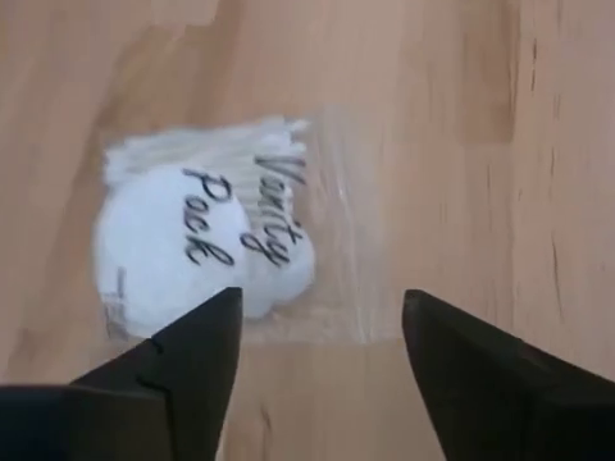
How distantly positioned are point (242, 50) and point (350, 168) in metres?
0.082

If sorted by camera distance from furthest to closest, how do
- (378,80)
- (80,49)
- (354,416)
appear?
(80,49) → (378,80) → (354,416)

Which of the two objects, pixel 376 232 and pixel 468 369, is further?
pixel 376 232

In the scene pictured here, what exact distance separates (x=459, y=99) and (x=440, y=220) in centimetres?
5.5

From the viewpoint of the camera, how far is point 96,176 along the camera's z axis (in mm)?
181

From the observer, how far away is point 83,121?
192mm

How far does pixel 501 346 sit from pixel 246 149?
114mm

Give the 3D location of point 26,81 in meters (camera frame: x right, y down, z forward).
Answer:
(-0.144, -0.076, 0.206)

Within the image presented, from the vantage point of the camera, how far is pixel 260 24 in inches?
7.88

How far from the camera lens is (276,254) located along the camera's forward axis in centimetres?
13.8

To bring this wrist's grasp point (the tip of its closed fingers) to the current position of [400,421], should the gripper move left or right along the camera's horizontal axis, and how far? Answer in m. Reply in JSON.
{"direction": "right", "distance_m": 0.024}

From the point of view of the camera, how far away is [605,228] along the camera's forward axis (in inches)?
5.92

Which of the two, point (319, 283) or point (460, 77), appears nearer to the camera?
point (319, 283)

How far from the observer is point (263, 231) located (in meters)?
0.140

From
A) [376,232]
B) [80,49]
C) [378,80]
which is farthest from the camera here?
[80,49]

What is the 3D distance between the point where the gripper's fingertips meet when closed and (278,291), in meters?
0.035

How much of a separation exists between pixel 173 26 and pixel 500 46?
0.509 ft

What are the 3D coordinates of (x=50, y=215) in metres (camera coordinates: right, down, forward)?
(-0.112, -0.006, 0.176)

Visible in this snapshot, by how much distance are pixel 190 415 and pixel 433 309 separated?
0.055 meters

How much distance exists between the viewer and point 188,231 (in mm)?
142

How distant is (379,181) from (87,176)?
0.420ft

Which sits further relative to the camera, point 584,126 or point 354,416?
point 584,126

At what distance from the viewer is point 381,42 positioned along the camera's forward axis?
0.189 meters

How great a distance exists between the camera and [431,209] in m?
0.159

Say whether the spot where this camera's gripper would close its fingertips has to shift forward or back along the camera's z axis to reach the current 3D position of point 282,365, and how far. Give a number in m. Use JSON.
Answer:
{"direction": "forward", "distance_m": 0.036}

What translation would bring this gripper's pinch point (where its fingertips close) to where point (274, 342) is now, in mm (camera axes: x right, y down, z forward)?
(-18, 21, 39)

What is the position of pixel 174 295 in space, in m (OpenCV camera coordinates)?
(-0.044, 0.022, 0.137)
